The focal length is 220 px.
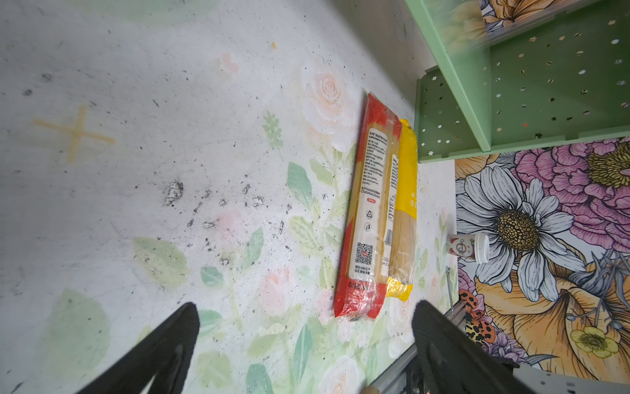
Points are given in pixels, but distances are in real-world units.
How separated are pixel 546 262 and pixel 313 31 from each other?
75.9cm

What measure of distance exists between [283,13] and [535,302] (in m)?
0.84

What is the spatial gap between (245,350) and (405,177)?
12.26 inches

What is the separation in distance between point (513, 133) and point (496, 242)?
1.396 feet

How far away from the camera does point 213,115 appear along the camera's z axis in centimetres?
18.5

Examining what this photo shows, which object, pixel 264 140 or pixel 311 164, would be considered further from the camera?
pixel 311 164

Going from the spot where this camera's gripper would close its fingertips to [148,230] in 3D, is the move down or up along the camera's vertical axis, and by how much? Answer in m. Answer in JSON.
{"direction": "up", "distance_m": 0.025}

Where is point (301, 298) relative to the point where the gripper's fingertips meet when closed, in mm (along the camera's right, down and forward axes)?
(-5, 59, 145)

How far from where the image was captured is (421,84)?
49.0cm

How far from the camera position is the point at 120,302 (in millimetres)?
140

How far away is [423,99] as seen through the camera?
1.558ft

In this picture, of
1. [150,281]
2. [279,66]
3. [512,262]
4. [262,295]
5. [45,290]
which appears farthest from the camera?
[512,262]

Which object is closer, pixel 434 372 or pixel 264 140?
pixel 434 372

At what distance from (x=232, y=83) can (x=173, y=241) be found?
13.3cm

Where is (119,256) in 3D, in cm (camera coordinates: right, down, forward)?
(-11.9, 4.0, 14.1)

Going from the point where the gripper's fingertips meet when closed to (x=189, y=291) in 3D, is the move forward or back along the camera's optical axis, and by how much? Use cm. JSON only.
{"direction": "forward", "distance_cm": 7.3}

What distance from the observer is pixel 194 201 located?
172 millimetres

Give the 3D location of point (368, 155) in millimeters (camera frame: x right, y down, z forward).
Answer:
(84, -45, 303)

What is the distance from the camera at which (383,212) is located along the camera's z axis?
302 millimetres

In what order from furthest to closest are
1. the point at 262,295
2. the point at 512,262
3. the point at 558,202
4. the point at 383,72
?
the point at 512,262 → the point at 558,202 → the point at 383,72 → the point at 262,295

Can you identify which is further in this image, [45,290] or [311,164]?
[311,164]

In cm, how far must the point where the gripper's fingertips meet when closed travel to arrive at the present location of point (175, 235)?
11.9

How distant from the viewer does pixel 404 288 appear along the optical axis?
12.88 inches

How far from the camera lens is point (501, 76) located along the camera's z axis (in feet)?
1.25

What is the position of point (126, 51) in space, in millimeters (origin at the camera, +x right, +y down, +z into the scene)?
(-121, -87, 148)

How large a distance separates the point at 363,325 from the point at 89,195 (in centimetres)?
33.0

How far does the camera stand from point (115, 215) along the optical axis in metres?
0.14
